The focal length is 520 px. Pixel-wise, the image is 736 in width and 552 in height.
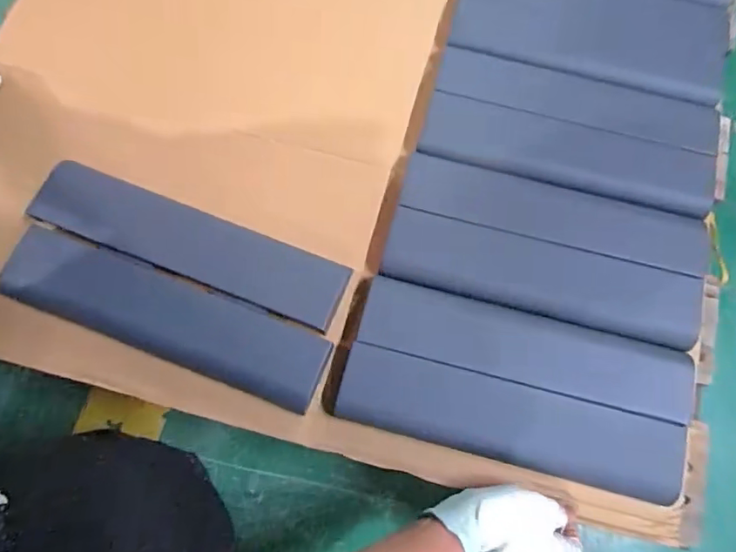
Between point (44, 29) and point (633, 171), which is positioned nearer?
point (633, 171)

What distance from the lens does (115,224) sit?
21.31 inches

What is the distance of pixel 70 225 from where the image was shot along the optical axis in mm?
539

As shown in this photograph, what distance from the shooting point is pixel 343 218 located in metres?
0.603

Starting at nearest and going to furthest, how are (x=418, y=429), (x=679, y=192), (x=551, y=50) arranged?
(x=418, y=429), (x=679, y=192), (x=551, y=50)

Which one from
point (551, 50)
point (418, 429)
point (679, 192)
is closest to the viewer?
point (418, 429)

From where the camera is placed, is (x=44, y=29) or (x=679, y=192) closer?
(x=679, y=192)

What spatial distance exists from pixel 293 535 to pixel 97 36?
0.638 metres

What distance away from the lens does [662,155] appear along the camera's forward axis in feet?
1.841

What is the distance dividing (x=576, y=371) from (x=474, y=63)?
1.204 feet

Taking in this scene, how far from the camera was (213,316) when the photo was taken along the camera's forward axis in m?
0.515

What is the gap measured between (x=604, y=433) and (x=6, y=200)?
65.6 cm

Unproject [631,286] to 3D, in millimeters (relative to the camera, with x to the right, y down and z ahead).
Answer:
(272, 11, 517)

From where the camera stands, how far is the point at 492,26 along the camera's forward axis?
61.8cm

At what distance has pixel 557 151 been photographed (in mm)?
564

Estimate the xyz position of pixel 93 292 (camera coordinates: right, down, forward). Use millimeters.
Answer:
(-272, 17, 530)

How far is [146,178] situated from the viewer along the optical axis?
0.600 metres

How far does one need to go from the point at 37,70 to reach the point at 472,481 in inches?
26.25

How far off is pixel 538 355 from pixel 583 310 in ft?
0.225

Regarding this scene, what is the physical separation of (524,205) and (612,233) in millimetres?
96

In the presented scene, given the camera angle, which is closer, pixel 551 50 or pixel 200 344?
pixel 200 344

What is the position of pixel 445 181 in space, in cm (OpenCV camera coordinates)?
(8.5, -10.2, 55.5)

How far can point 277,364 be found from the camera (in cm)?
49.8
